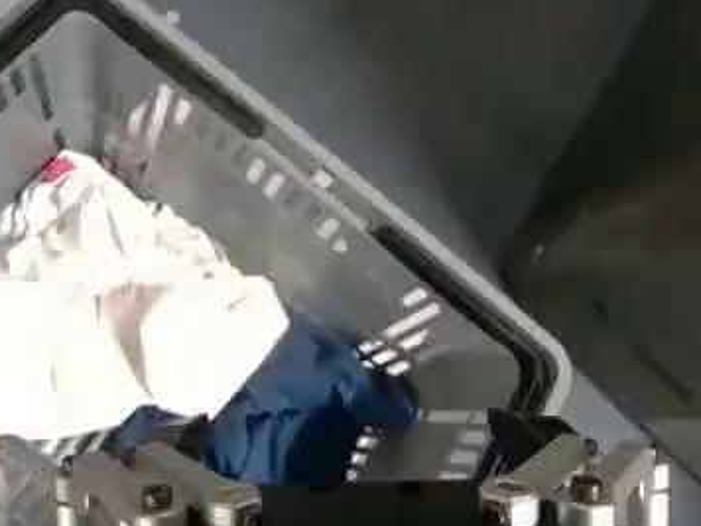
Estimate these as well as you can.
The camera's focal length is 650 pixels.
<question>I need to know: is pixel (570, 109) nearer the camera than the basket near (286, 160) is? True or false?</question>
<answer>false</answer>
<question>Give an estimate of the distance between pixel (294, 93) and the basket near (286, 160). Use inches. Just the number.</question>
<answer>11.6</answer>
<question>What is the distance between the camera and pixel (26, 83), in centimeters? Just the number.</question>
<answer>43.7</answer>
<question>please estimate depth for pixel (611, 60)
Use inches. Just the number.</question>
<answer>35.9</answer>
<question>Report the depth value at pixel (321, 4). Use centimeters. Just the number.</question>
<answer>76.0</answer>
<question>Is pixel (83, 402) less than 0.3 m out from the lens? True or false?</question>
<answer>false</answer>
